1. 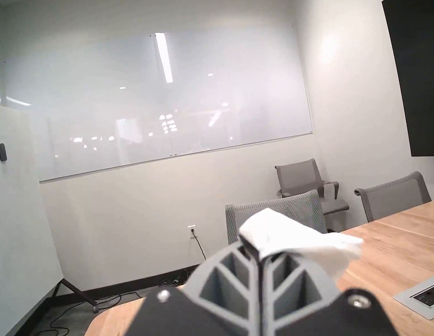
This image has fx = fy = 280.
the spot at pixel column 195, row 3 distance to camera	2.75m.
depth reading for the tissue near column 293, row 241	0.11m.
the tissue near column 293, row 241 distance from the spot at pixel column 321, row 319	0.04m.
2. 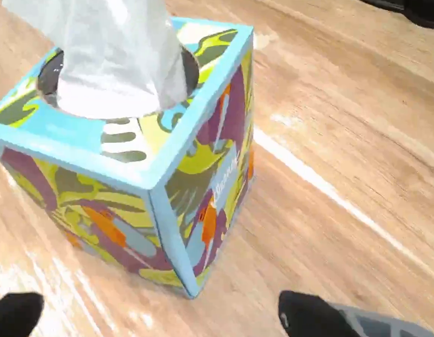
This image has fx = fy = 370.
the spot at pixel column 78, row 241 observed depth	0.25m.
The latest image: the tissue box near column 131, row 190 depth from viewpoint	0.14m.
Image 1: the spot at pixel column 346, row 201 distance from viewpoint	2.45m.
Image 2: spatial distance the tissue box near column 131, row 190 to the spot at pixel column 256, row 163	0.18m.
